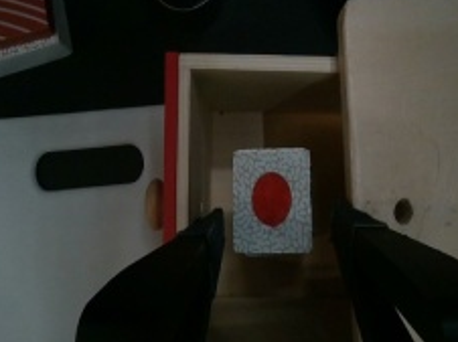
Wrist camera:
the sushi at (272, 197)_width:
3.8 centimetres
Euclidean the box at (426, 96)–the sushi at (272, 197):
8.1 centimetres
